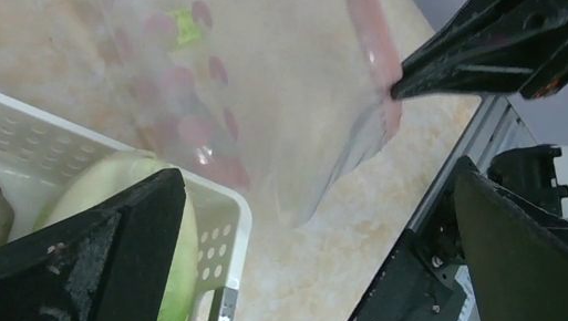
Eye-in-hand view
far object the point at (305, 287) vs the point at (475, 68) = point at (305, 287)
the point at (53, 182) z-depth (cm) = 36
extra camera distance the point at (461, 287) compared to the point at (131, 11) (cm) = 15
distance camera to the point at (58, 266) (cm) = 8
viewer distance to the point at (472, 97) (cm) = 75
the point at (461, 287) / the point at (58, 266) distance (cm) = 57
